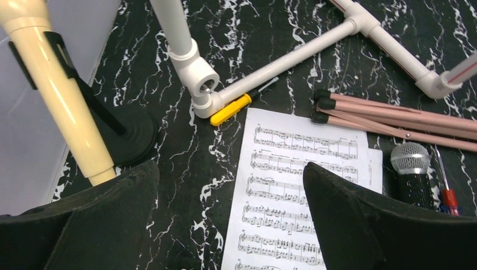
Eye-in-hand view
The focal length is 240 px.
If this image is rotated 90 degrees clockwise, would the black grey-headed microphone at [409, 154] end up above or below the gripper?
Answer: below
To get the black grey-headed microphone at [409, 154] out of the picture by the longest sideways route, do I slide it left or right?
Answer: left
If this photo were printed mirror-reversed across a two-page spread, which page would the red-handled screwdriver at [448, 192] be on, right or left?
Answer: left
